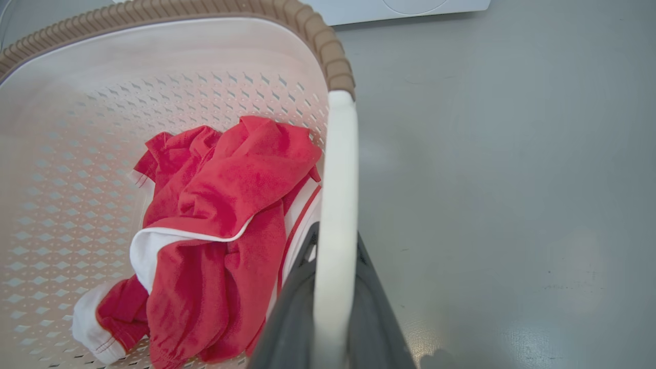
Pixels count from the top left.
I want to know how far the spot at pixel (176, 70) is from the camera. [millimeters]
171 mm

